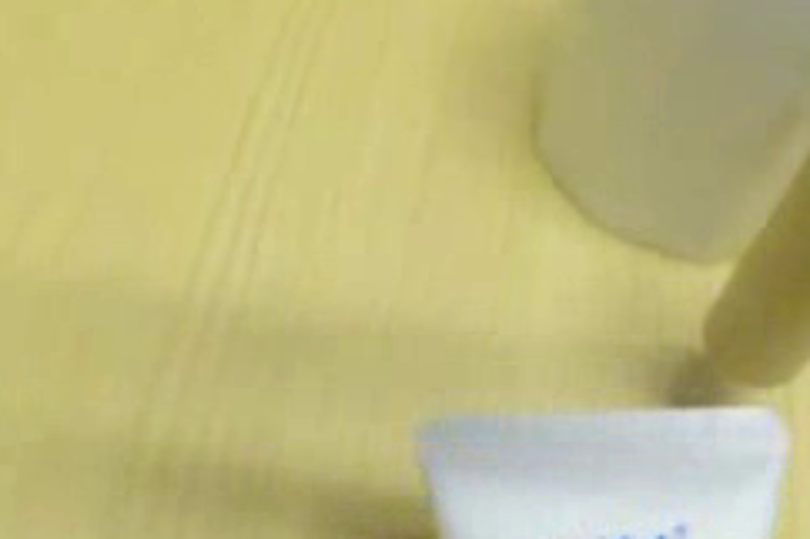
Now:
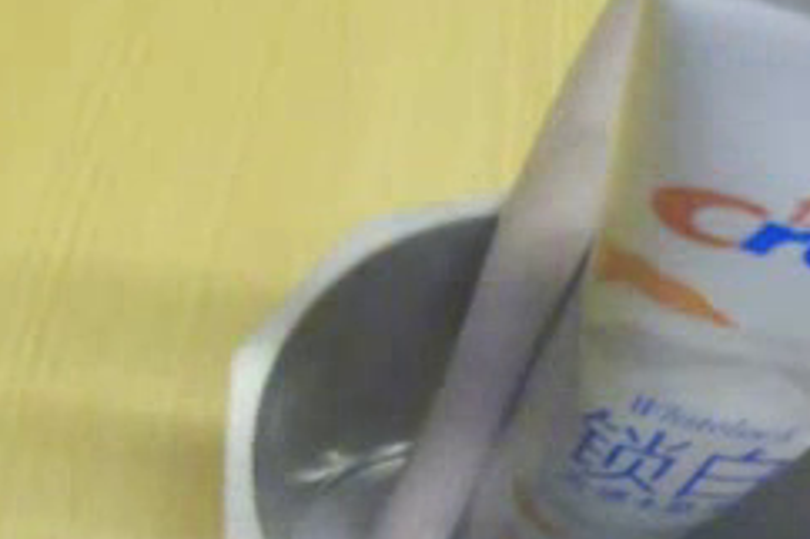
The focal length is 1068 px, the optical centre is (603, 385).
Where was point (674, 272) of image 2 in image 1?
moved
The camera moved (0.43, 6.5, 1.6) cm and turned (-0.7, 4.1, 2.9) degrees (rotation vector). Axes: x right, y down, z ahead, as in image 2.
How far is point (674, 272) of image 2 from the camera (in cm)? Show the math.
Same point in image 1: it moved, so can't triangulate
Depth by eye ~ 10.1 cm
